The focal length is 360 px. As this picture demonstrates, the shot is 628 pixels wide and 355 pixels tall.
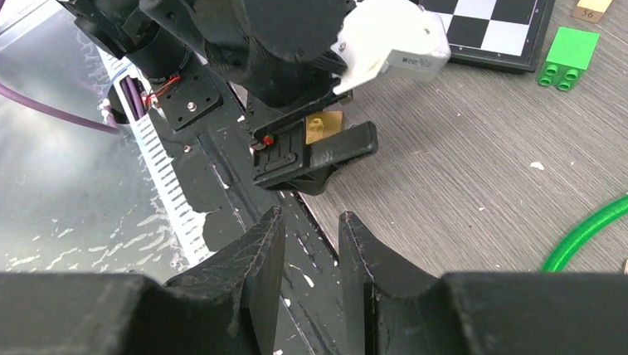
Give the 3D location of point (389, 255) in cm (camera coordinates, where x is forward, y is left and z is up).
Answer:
(9.6, -2.0, -2.1)

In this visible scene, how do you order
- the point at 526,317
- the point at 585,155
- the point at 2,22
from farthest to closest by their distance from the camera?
the point at 2,22, the point at 585,155, the point at 526,317

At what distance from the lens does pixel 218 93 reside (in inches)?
16.56

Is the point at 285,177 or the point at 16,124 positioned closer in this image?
the point at 285,177

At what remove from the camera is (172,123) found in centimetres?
42.4

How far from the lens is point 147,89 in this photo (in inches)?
18.20

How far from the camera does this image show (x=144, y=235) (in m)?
0.39

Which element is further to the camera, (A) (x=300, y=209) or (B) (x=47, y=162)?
(B) (x=47, y=162)

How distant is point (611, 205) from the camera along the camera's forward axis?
0.913 feet

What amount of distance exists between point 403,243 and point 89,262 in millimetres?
337

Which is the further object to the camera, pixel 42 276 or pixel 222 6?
pixel 222 6

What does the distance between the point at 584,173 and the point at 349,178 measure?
0.662 ft

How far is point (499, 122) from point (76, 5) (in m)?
0.40

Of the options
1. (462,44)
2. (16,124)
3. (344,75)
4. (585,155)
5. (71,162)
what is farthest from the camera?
(16,124)

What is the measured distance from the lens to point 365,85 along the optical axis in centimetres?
38.3

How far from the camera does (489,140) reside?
0.33 m

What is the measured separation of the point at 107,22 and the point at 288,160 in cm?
23.7

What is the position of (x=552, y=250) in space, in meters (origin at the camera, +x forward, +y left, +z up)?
(0.282, -0.191, -0.058)

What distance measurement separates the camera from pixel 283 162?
0.864 feet

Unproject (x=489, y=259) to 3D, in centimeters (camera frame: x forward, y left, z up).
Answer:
(29.6, -14.6, -6.8)

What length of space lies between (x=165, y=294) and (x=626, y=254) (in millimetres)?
350

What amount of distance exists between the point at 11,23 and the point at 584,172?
822 millimetres

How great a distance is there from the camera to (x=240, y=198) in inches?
14.71
